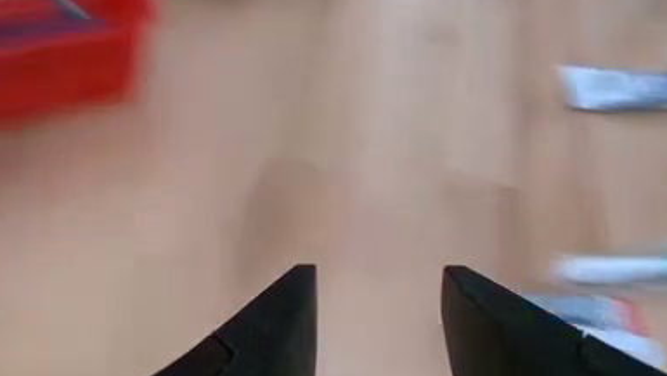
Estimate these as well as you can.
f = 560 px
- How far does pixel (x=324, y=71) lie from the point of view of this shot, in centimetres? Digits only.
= 33.6
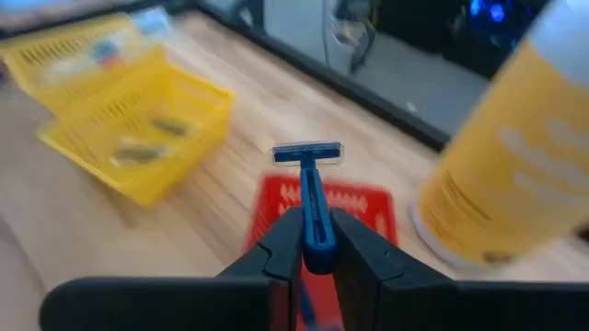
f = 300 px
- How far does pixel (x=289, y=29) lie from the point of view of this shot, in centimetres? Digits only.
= 226.9
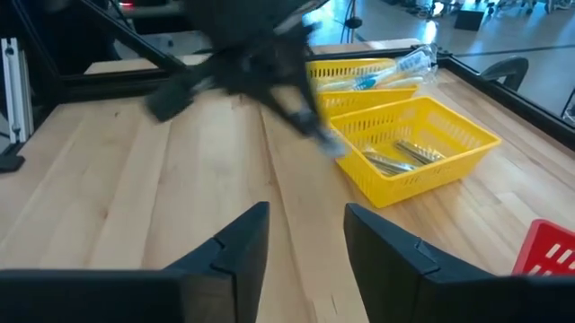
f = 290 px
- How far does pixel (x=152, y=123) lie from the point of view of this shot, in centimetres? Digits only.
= 43.8
